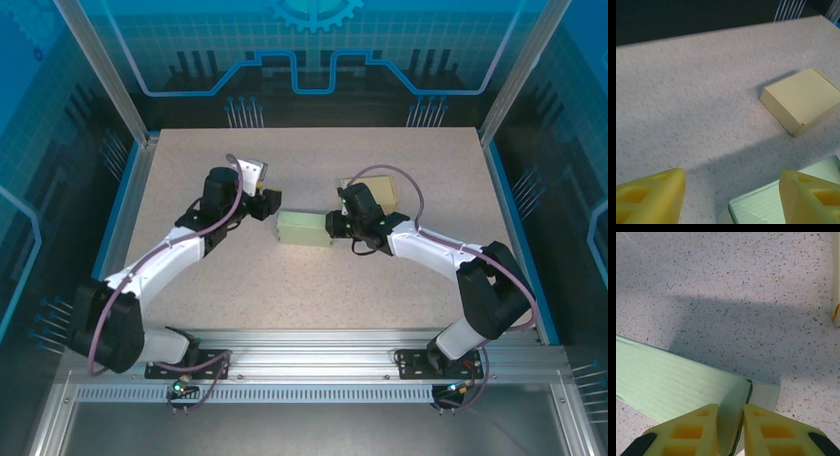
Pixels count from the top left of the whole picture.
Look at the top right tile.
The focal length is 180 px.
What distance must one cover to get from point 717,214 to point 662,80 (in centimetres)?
27.5

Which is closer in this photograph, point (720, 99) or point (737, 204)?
point (737, 204)

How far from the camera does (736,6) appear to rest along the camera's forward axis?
490 mm

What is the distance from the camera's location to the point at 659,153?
0.294 meters

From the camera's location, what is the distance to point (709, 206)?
260mm

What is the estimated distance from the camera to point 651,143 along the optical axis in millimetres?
301

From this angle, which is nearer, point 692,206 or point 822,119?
point 692,206

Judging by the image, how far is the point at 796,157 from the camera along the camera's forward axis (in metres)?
0.326

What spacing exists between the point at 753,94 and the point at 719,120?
0.105 m

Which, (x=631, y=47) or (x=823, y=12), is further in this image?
(x=823, y=12)

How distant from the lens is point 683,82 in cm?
38.8

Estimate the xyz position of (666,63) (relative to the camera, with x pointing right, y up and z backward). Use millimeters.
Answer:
(-140, 111, -415)

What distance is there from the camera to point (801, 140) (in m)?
0.348

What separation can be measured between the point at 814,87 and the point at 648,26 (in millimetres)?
397

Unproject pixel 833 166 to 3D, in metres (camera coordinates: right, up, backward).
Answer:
(0.125, -0.064, -0.212)

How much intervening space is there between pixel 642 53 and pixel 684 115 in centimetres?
19.9

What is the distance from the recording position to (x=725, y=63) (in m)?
0.444

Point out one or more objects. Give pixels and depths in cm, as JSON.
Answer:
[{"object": "closed yellow box", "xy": [803, 98], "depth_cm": 35.5}]
